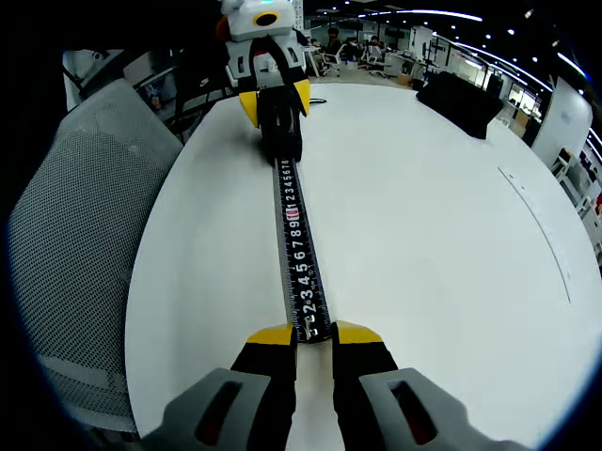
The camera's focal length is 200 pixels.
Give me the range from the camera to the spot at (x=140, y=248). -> approx. 16.6 cm
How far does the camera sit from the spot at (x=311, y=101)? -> approx. 35.4 cm
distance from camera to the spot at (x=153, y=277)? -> approx. 14.7 cm
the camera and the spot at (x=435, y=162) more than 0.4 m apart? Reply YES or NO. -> NO
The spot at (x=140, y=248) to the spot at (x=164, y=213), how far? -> approx. 5.2 cm
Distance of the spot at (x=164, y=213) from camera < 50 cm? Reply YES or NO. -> YES
